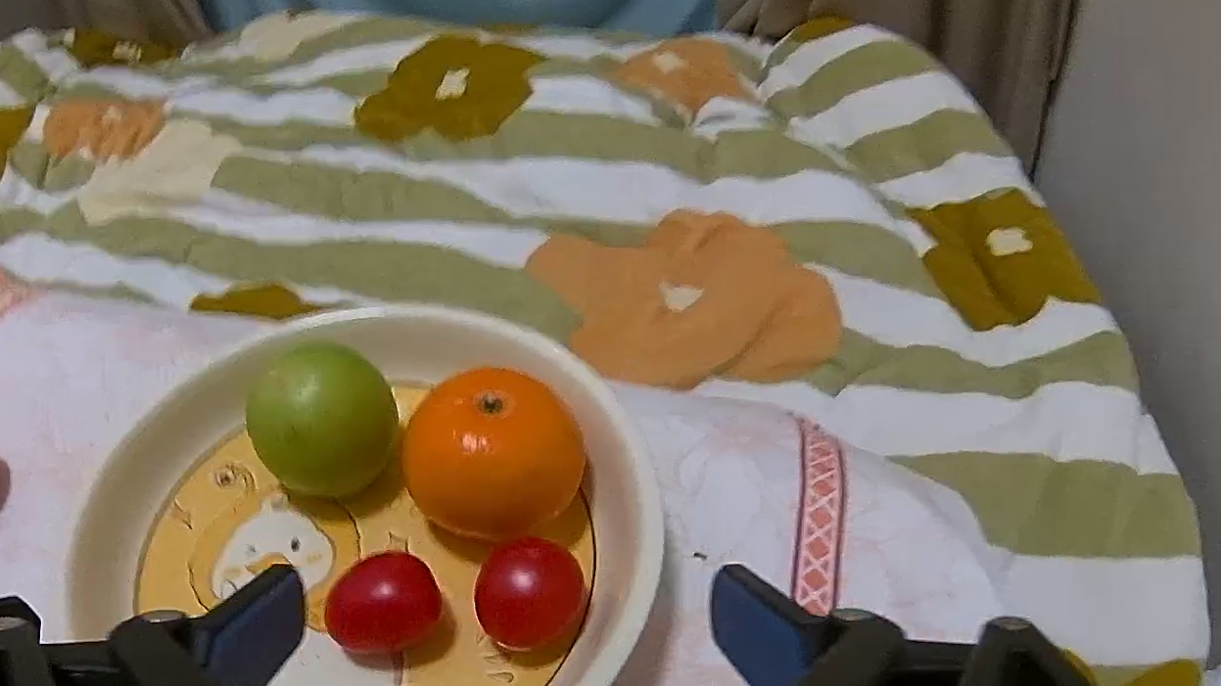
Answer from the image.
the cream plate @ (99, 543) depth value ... 8.9 inches
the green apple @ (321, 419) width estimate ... 2.1 inches
